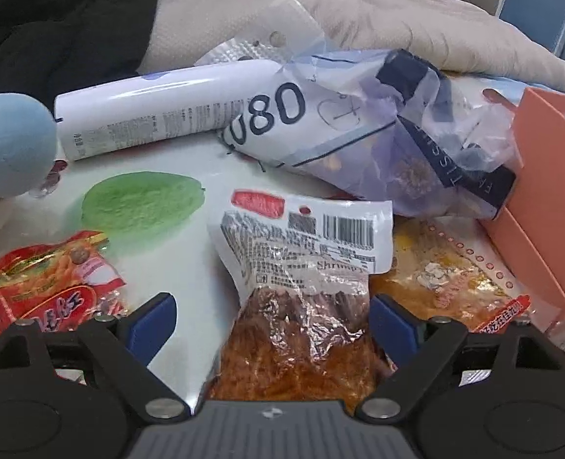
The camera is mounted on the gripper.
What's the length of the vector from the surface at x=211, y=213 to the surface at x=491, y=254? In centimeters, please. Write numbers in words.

Twenty-two centimetres

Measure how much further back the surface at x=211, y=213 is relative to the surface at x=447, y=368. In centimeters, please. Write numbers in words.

Eighteen centimetres

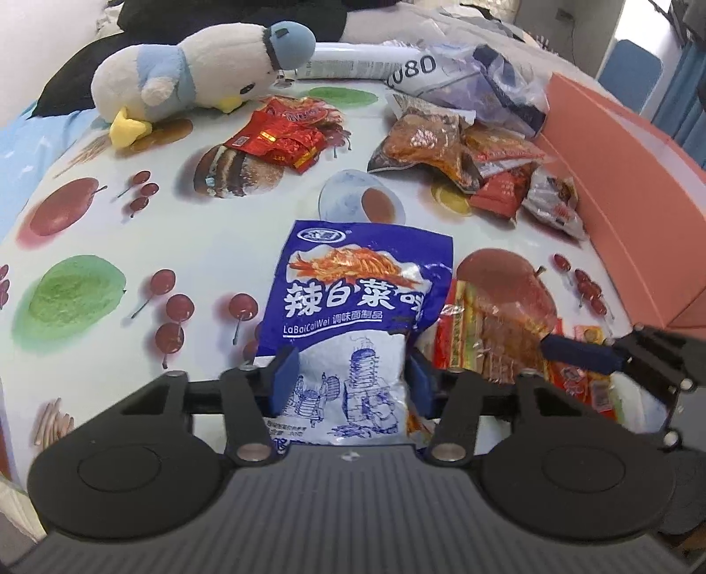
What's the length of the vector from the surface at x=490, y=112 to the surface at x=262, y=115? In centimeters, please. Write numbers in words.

Twenty-eight centimetres

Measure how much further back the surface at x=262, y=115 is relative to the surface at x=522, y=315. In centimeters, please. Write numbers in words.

Ten centimetres

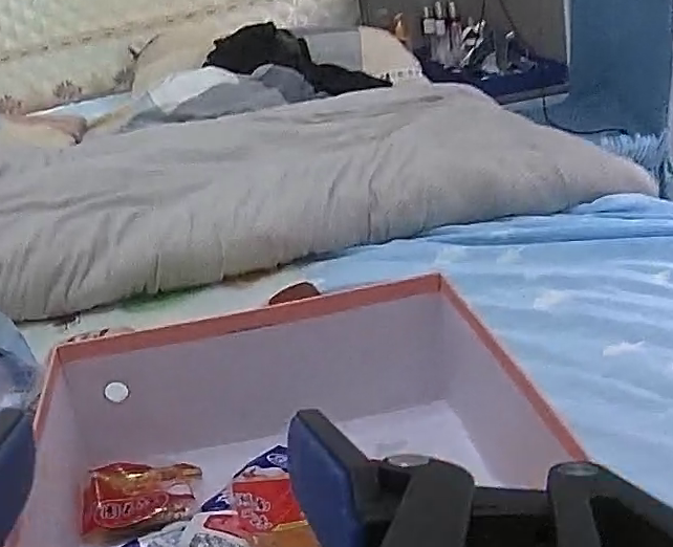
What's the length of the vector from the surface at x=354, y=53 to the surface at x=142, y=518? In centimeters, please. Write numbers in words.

One hundred forty-one centimetres

